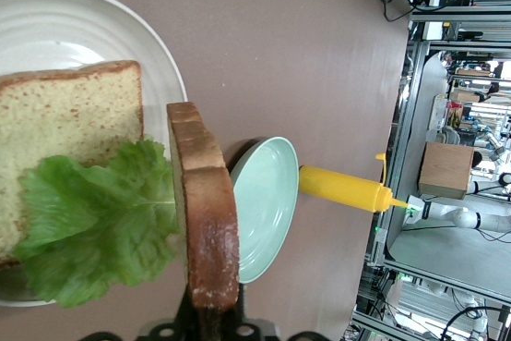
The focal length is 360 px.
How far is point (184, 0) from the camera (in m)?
0.315
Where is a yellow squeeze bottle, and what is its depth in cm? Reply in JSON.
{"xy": [369, 196], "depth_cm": 56.6}
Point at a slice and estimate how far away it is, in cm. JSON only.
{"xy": [3, 123], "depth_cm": 19.3}
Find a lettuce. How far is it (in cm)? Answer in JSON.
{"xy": [101, 222], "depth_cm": 21.9}
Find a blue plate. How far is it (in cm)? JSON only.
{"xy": [265, 176], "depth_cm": 50.8}
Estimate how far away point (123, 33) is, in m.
0.251
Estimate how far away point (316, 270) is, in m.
0.879
